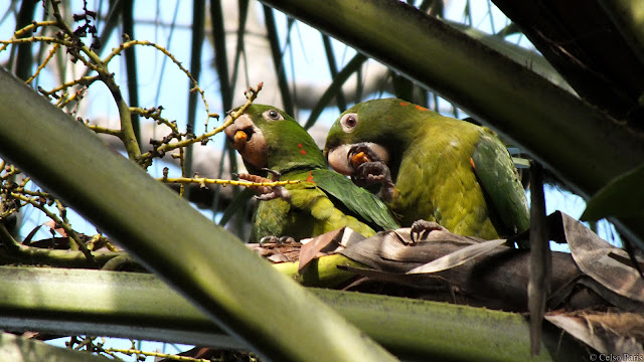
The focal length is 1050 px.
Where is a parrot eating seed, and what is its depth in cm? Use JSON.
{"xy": [431, 167], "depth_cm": 90.8}
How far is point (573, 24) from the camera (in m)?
0.53
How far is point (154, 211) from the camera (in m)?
0.47
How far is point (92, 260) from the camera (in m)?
0.62
